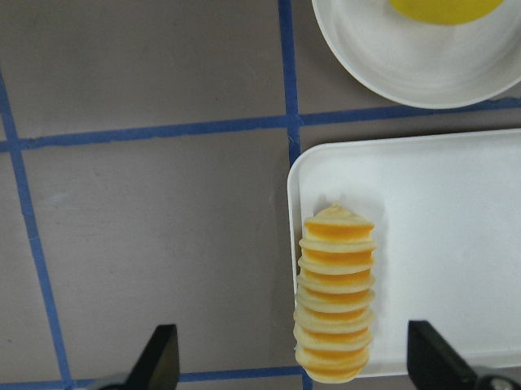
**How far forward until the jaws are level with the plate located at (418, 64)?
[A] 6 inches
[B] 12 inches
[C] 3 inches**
A

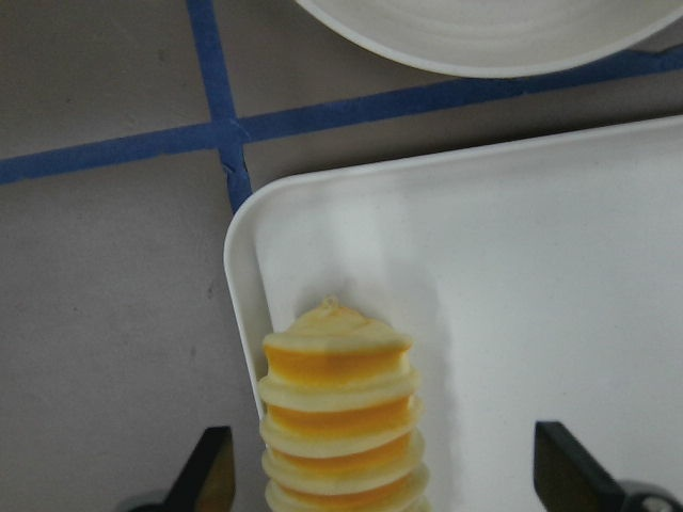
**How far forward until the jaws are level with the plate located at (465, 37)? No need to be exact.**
1 inch

